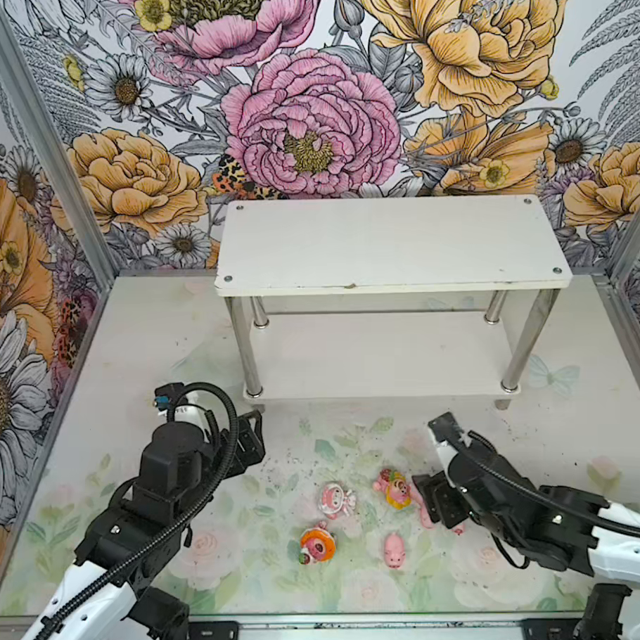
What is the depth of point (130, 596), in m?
0.527
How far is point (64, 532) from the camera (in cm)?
85.7
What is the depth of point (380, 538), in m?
0.854
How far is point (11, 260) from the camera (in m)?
0.901
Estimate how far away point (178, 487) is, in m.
0.588
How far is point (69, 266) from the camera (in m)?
1.095
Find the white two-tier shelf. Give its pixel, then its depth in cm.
(427, 297), 117.0 cm
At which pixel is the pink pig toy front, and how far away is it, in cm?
(394, 550), 82.3 cm
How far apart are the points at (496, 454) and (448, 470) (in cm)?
12.4
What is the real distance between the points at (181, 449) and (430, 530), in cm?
47.0
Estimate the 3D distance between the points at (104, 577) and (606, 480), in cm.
79.6
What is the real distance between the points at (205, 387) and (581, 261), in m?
1.002
